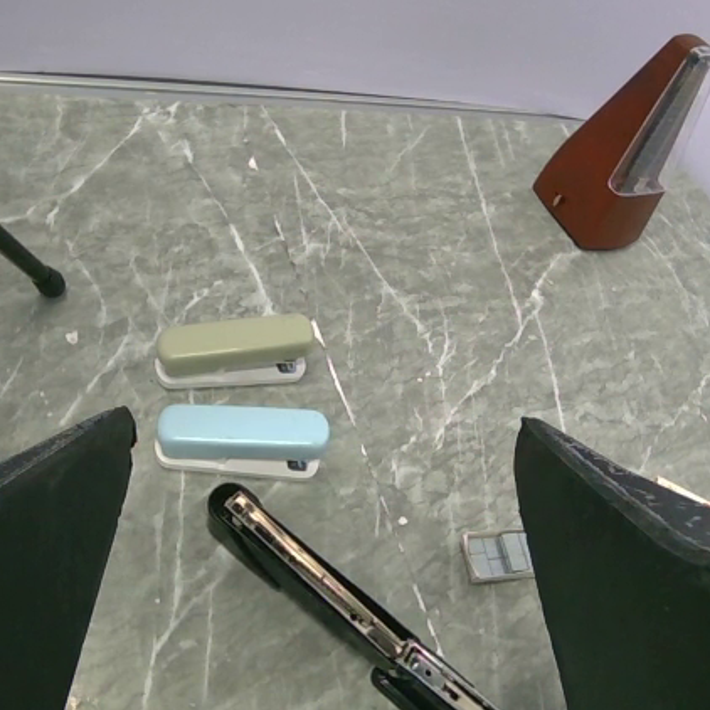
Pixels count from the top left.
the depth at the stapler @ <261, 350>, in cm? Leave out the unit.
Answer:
43.9
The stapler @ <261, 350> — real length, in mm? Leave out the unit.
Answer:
102
